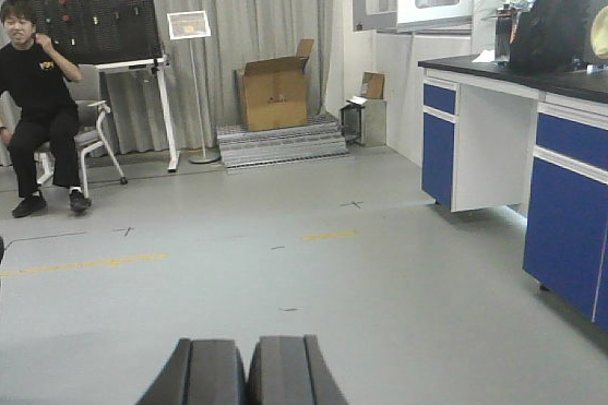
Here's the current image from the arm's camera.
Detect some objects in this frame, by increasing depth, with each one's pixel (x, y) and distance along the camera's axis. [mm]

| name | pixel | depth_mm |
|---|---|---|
| blue and white cabinet | [565, 250] | 1707 |
| black backpack | [548, 37] | 1796 |
| clear bottle | [507, 14] | 2100 |
| blue and white cabinet | [440, 97] | 2560 |
| black pegboard | [92, 32] | 3855 |
| white sign stand | [194, 24] | 4065 |
| stacked metal panel | [239, 147] | 4159 |
| small cardboard box | [272, 92] | 4215 |
| small cardboard box | [372, 84] | 4270 |
| gray metal box | [373, 114] | 4293 |

